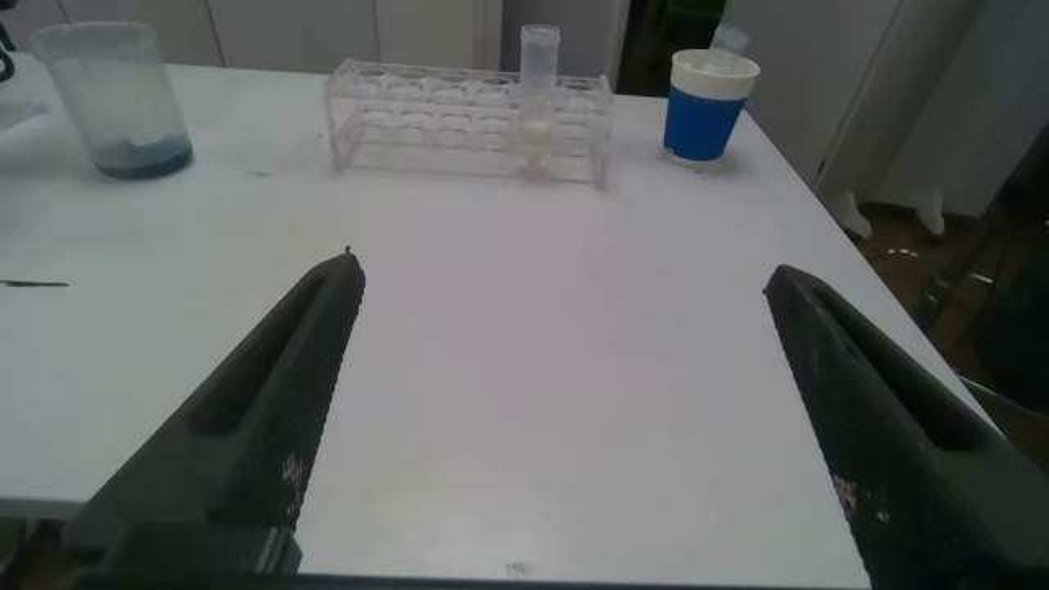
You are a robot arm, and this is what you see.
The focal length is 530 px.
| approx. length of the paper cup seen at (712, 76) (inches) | 3.9 |
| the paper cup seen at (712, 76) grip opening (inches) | 2.5 |
